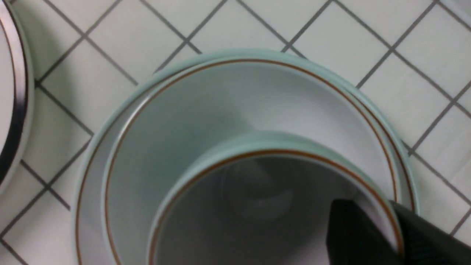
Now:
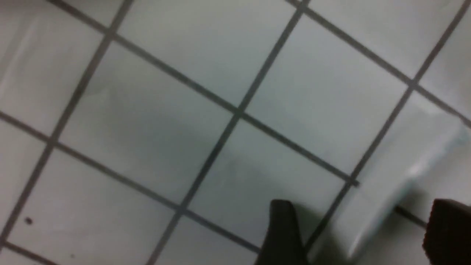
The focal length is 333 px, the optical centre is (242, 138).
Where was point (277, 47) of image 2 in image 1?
out of view
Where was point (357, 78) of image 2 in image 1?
out of view
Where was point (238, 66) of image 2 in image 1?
out of view
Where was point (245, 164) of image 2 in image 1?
out of view
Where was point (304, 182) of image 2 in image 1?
out of view
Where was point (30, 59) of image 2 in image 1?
out of view
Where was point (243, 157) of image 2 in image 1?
out of view
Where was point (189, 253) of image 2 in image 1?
out of view
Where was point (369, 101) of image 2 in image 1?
out of view
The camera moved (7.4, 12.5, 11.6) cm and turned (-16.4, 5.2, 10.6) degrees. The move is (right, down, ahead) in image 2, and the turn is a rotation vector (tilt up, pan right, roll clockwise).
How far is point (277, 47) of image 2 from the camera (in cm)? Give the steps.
Match in image 1: out of view, so can't triangulate
Depth by eye ≈ 11.5 cm
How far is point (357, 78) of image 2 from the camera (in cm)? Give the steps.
Match in image 1: out of view, so can't triangulate
Depth by eye ≈ 11.9 cm
